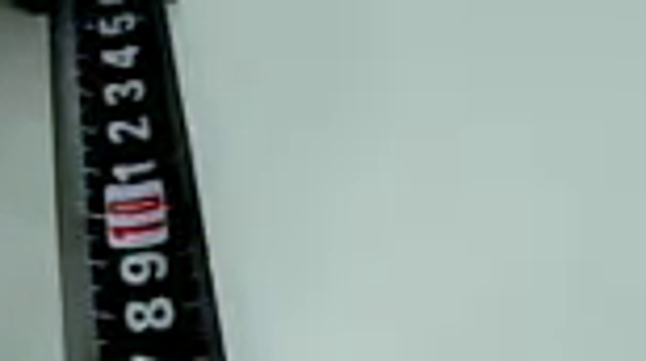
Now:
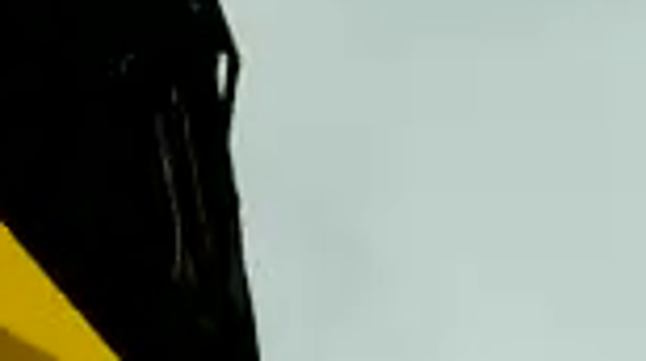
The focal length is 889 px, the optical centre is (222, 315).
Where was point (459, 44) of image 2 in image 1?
out of view
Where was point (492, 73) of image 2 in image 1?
out of view
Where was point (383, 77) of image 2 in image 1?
out of view
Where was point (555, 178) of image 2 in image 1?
out of view
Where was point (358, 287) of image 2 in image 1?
out of view
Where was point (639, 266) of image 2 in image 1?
out of view
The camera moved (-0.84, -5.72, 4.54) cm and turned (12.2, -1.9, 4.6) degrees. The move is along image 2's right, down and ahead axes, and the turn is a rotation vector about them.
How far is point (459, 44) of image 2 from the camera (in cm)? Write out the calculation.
Match in image 1: out of view, so can't triangulate
Estimated depth ≈ 23.3 cm
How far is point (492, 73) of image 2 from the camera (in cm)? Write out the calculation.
Match in image 1: out of view, so can't triangulate
Estimated depth ≈ 22.4 cm
